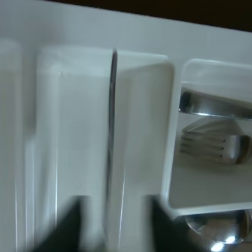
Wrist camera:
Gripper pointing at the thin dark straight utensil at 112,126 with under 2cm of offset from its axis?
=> yes
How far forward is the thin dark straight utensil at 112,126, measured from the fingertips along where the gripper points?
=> The gripper's remaining advance to be level with the thin dark straight utensil at 112,126 is 9cm.
